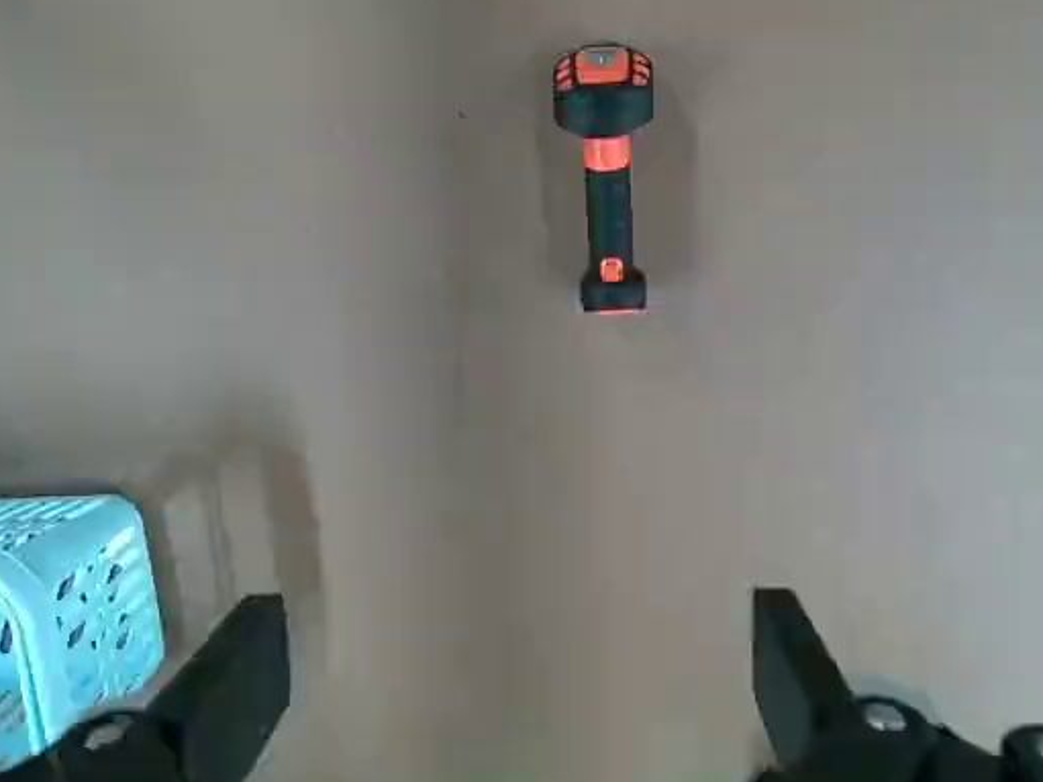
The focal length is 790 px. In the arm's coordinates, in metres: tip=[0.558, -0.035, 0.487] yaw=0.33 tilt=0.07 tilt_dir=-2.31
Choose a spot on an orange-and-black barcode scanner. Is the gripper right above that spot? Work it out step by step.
Orange-and-black barcode scanner: pixel (605, 78)
Spot straight below the gripper: (596, 307)
Gap right in the image ≈ 0.008 m
Gap up in the image ≈ 0.156 m
Image right, in the arm's axes = (cos(yaw), sin(yaw)) = (cos(0.33), sin(0.33)) = (0.946, 0.324)
Image up, in the arm's axes = (-sin(yaw), cos(yaw)) = (-0.324, 0.946)
Move = gap right × image right + gap up × image up = 0.008 × (0.946, 0.324) + 0.156 × (-0.324, 0.946) = (-0.043, 0.150) m
Goal = tip + move = (0.558, -0.035) + (-0.043, 0.150) = (0.515, 0.115) m
Distance to move = √((-0.043)² + 0.150²) = 0.156 m
Lined up (within 0.02 m)? 0.156 ≥ 0.02, so no
